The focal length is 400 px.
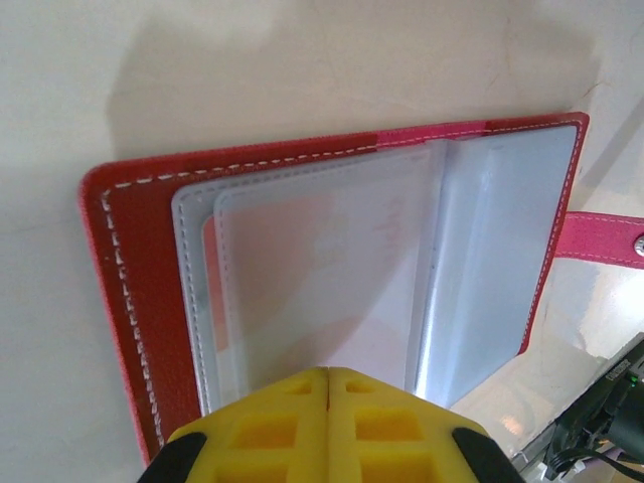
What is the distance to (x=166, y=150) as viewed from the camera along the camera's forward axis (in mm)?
66

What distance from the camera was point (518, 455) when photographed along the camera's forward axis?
27.1cm

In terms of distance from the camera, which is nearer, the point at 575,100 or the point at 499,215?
the point at 499,215

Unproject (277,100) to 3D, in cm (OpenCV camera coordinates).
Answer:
(-0.8, -2.6, 7.4)

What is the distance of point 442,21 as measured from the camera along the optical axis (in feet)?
0.30

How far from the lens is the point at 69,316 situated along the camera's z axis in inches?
2.59

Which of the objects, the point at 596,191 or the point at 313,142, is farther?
the point at 596,191

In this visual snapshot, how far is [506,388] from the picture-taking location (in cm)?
20.6

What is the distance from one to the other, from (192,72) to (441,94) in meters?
0.06

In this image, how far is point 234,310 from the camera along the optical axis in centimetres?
7.6

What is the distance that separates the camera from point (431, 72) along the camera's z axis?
0.10m

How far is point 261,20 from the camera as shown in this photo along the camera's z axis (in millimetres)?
67

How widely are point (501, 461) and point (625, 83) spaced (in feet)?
0.57

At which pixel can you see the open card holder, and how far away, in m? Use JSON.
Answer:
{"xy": [141, 262], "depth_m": 0.064}

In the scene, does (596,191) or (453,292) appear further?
(596,191)

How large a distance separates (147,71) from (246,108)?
1.7 cm

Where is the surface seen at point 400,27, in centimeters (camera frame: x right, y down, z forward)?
(1.7, -4.6, 8.5)

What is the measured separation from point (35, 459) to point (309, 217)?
67 mm
